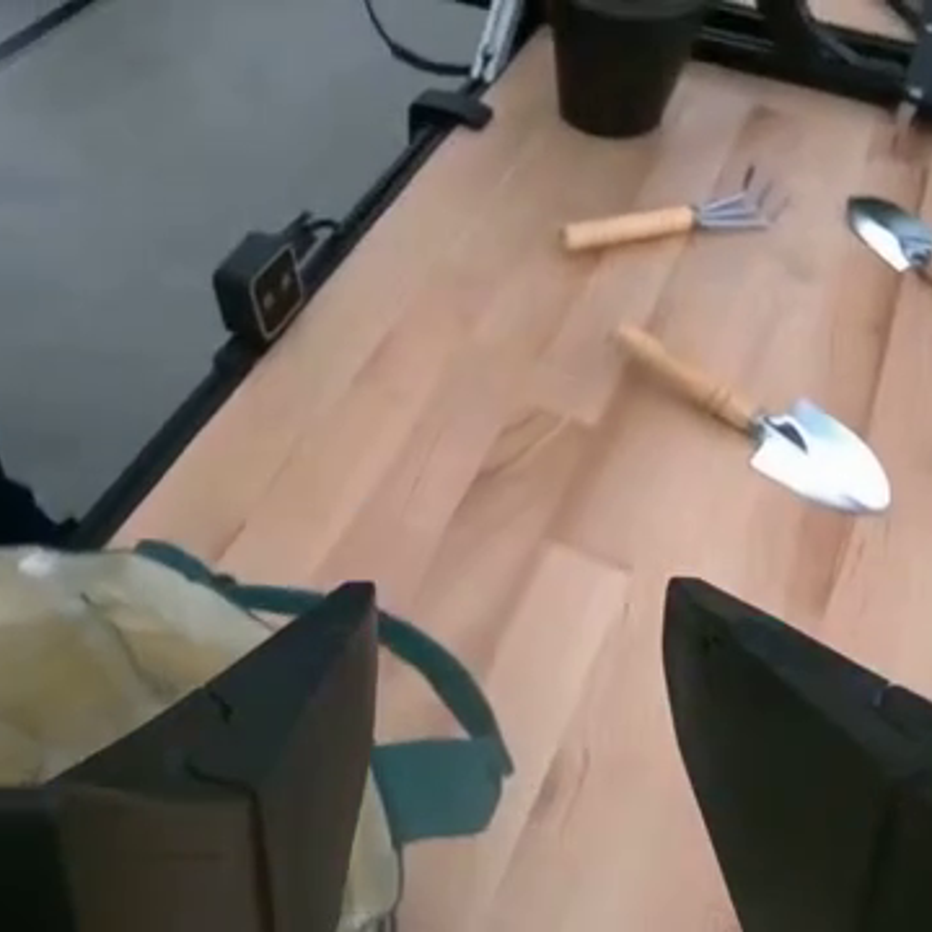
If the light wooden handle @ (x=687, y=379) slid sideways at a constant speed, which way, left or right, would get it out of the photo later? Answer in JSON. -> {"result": "left"}
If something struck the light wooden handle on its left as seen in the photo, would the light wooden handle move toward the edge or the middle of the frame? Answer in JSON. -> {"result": "the edge"}
